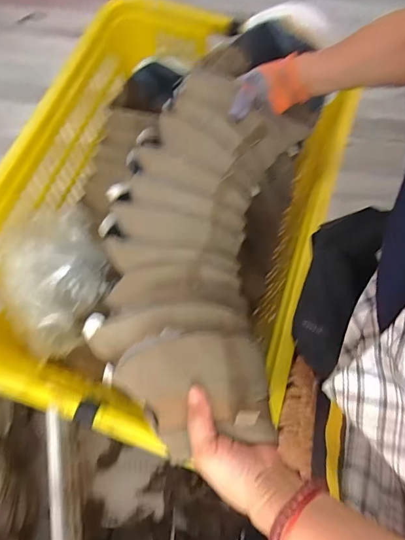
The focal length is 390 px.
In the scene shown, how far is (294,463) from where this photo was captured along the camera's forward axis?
50.1cm

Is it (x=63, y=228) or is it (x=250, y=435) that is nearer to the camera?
(x=250, y=435)

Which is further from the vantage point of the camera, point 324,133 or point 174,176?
point 324,133

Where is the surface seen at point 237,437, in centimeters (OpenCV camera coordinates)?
(3.2, 15.5, 36.3)

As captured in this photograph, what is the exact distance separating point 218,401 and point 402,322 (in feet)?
0.616

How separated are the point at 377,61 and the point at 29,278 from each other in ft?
1.848

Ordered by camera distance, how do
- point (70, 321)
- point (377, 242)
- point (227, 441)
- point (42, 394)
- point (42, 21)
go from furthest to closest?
point (42, 21) → point (70, 321) → point (42, 394) → point (377, 242) → point (227, 441)

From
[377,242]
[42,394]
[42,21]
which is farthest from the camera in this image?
[42,21]

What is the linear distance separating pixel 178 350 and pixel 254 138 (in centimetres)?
34.1

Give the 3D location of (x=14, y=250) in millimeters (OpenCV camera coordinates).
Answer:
(-304, -31, 621)

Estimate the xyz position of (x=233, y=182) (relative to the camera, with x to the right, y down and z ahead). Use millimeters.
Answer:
(42, -122, 532)

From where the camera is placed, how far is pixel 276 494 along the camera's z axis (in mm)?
329

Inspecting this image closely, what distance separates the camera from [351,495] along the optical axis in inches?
14.10

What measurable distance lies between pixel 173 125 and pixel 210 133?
5.5 centimetres

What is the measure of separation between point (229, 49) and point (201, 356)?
46.9cm

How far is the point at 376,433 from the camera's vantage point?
309mm

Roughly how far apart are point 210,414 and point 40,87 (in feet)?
3.895

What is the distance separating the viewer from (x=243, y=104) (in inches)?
21.73

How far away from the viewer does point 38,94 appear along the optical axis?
3.885 ft

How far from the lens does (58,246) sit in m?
0.644

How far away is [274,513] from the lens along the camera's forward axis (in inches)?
12.67

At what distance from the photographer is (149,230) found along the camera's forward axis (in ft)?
1.611

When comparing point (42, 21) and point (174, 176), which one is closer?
point (174, 176)
